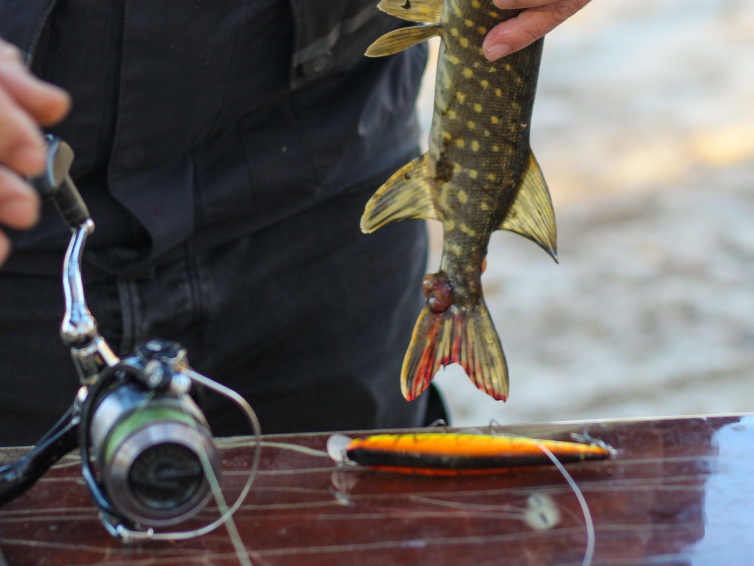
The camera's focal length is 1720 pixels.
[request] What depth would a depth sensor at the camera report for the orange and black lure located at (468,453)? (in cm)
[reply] 66.1
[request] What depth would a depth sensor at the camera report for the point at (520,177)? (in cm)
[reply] 76.0
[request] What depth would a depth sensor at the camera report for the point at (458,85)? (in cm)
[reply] 75.1
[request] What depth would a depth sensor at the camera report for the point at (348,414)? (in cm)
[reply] 83.8
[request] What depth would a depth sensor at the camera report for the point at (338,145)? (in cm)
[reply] 80.8
